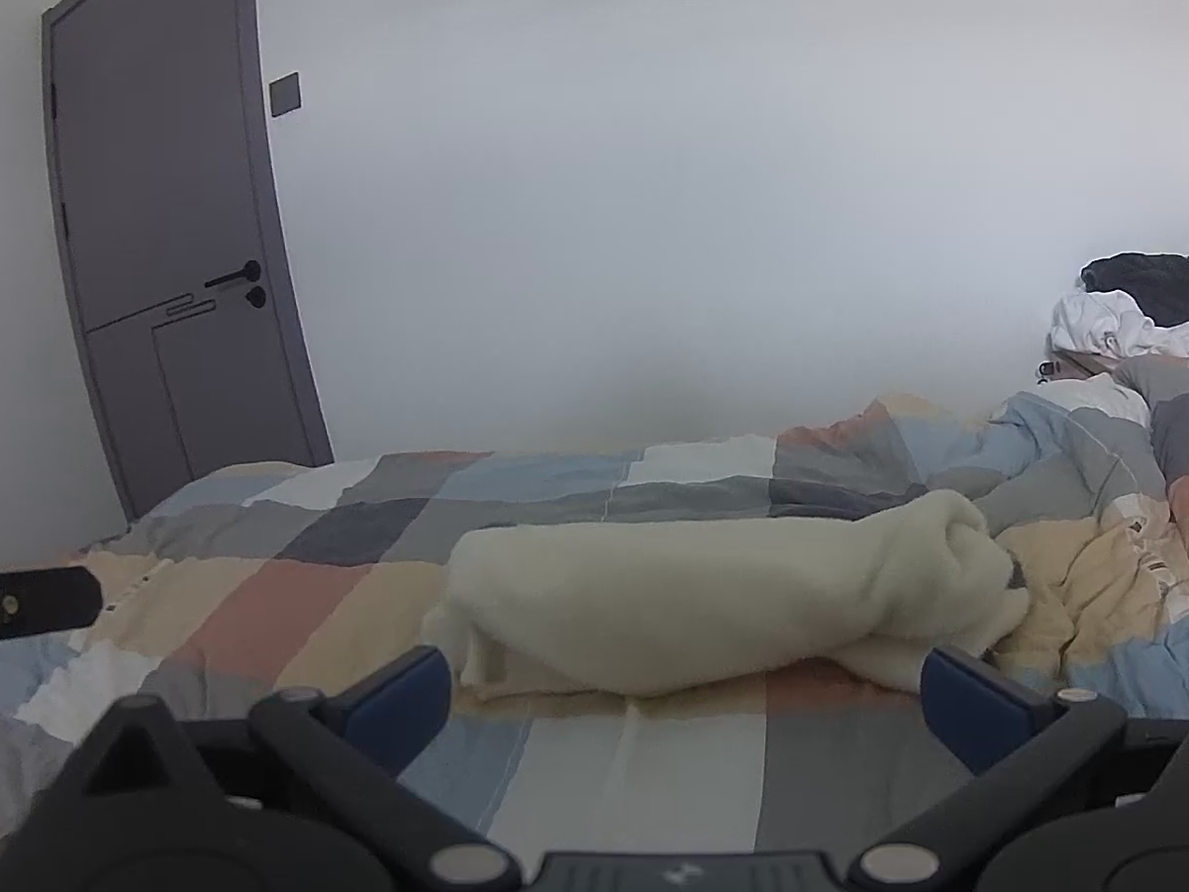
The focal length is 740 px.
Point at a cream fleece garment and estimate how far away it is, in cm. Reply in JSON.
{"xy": [704, 603], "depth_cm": 48.4}
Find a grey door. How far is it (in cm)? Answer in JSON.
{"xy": [171, 259], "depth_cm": 148.6}
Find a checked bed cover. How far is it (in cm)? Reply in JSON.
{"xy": [635, 774], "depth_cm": 43.7}
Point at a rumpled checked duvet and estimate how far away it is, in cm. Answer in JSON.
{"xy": [1170, 479], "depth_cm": 64.7}
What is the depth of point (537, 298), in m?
1.407
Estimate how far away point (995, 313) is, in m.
1.288
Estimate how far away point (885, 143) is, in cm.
120.5
